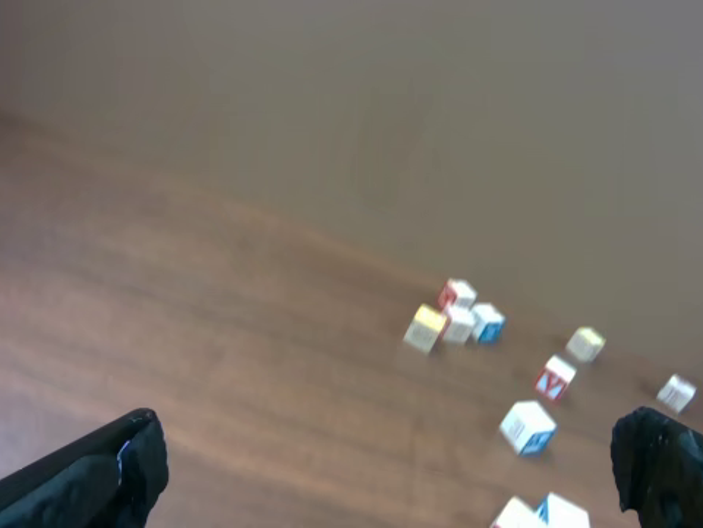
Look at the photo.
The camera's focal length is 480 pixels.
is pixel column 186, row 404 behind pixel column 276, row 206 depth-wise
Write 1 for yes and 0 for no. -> 0
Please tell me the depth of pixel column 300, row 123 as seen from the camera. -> About 58.2 centimetres.
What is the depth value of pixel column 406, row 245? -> About 63.2 centimetres.
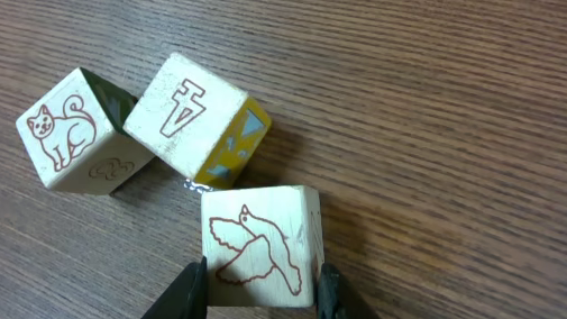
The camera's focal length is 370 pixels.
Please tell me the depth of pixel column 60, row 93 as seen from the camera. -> About 11.5 centimetres.
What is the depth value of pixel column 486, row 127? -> About 11.6 centimetres.
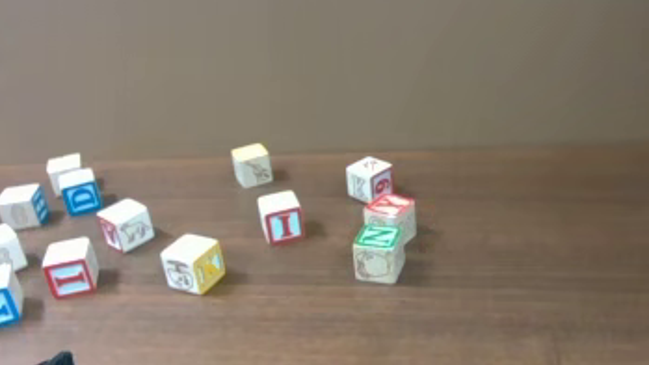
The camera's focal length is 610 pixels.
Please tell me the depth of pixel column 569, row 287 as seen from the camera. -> About 39.5 centimetres.
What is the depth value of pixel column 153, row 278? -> About 46.5 centimetres.
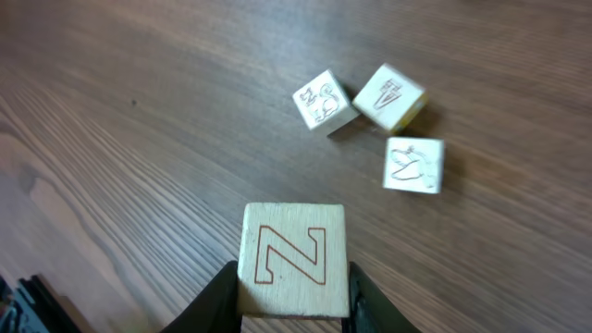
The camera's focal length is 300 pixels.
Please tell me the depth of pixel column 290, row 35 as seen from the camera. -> About 24.0 centimetres.
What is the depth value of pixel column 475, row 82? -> About 18.3 centimetres.
